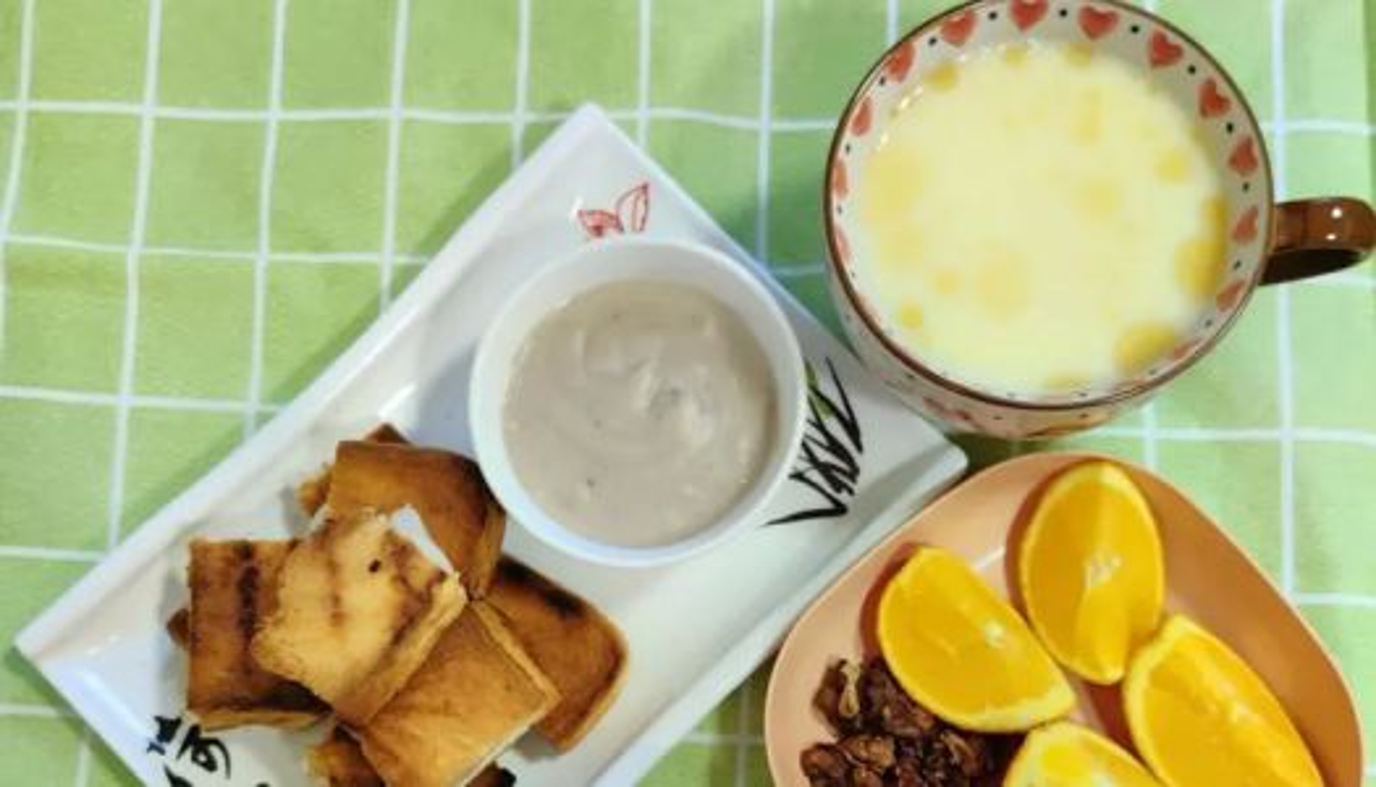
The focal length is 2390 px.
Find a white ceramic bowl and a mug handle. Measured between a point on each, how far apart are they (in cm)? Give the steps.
White ceramic bowl: pixel (601, 274), depth ≈ 61.8 cm
Mug handle: pixel (1319, 237), depth ≈ 56.4 cm
Offset across the image ≈ 17.1 cm
Depth offset = 61.8 - 56.4 = 5.4 cm
Distance = √(offset across the image² + depth offset²) = √(17.1² + 5.4²) = 17.9 cm
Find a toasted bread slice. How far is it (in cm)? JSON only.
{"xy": [357, 615], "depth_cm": 60.5}
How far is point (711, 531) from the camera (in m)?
0.60
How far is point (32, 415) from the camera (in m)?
0.65
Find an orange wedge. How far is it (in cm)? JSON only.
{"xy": [1091, 570], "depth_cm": 62.0}
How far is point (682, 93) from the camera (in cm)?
66.2
